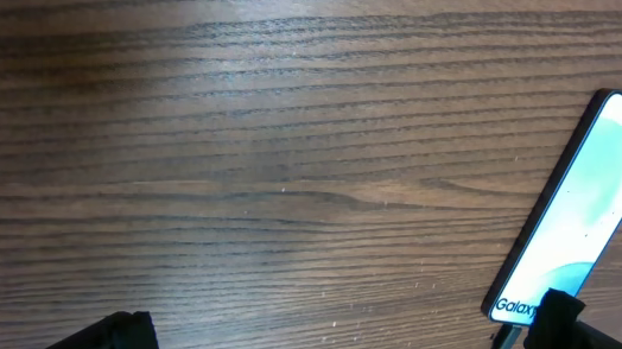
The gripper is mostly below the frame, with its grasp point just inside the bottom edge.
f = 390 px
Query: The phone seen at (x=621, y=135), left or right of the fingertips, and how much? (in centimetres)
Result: 17.6 centimetres right
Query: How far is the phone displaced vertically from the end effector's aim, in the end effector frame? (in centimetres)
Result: 0.5 centimetres up
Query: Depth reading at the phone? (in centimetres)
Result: 22.9 centimetres
